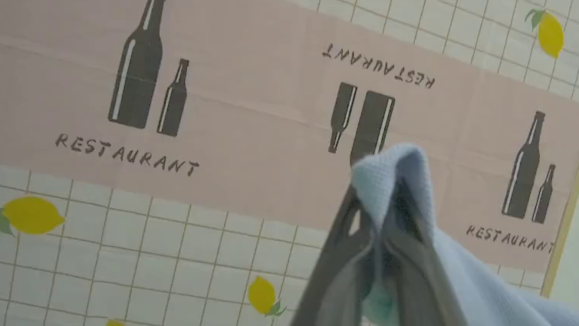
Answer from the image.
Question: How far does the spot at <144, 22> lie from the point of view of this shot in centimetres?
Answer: Seen from the camera, the spot at <144, 22> lies at a depth of 53.3 cm.

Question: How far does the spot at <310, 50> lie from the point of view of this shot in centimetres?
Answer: Seen from the camera, the spot at <310, 50> lies at a depth of 53.6 cm.

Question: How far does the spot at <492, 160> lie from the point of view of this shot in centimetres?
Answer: Seen from the camera, the spot at <492, 160> lies at a depth of 55.2 cm.

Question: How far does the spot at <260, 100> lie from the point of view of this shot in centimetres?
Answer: Seen from the camera, the spot at <260, 100> lies at a depth of 54.6 cm.

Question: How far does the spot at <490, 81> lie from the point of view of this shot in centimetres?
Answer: Seen from the camera, the spot at <490, 81> lies at a depth of 54.3 cm.

